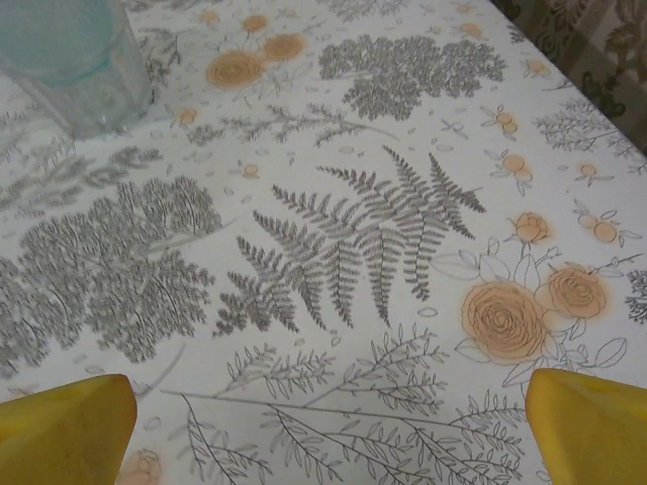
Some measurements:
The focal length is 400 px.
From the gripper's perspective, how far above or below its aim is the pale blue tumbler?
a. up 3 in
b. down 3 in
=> a.
